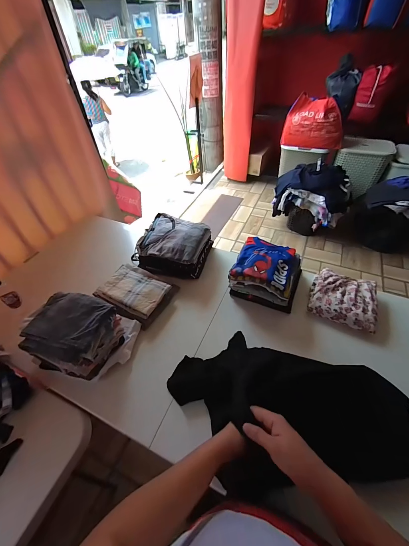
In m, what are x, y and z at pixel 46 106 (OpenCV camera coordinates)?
(-0.659, -0.694, 0.991)

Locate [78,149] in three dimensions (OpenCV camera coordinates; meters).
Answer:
(-0.613, -0.600, 1.156)

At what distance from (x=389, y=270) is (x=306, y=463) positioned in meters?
2.021

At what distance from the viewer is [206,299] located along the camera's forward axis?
898 millimetres

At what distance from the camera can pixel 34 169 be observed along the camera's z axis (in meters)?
1.020

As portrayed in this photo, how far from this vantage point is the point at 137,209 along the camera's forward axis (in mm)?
1670

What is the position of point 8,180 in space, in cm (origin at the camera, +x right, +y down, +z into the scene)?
(-79.0, -37.4, 95.6)

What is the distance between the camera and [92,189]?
4.153 feet

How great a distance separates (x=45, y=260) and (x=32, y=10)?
38.00 inches

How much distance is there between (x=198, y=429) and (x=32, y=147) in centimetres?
122.5

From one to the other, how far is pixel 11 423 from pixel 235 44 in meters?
2.951

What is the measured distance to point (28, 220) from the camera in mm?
1061

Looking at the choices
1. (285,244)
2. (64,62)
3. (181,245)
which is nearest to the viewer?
(181,245)

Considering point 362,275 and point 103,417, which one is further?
point 362,275

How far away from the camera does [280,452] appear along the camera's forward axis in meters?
0.348

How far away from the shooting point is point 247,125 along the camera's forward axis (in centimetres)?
247.2

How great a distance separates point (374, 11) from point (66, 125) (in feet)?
7.532

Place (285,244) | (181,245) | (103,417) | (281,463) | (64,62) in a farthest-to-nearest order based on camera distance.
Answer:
(285,244), (64,62), (181,245), (103,417), (281,463)

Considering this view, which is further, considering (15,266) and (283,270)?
(15,266)

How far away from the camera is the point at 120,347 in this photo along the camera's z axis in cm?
73.5

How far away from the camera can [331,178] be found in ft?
6.035

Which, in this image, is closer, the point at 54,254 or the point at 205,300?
the point at 205,300

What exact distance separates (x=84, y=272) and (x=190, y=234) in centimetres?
73.9
